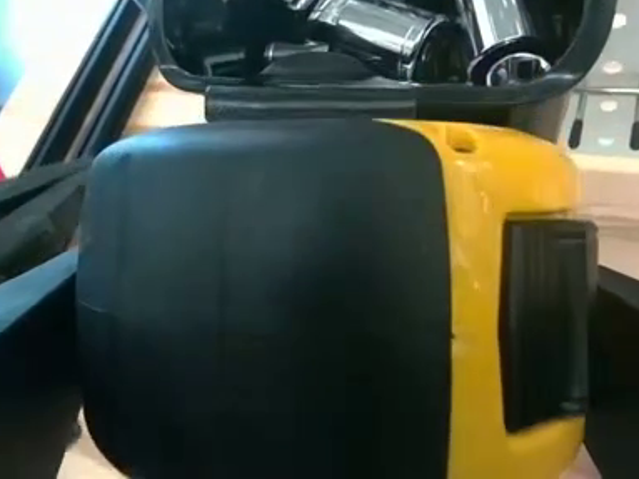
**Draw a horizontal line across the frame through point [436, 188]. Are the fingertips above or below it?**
below

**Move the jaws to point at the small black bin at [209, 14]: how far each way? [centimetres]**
3.2 cm left / 4.5 cm up

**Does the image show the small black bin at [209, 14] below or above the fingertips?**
above

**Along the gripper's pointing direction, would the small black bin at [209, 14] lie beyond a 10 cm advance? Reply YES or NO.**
NO

